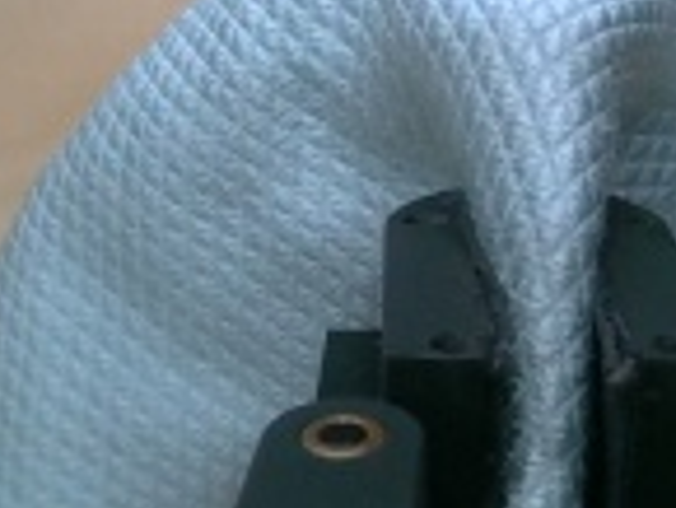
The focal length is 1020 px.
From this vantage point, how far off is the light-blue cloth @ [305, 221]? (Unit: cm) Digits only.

10.6

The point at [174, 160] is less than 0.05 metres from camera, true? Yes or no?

No.

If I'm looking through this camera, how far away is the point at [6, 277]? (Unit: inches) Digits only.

5.0

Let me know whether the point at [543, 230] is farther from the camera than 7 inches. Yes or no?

No.

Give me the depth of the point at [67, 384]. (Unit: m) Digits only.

0.118

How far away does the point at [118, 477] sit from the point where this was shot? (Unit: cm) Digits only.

11.7

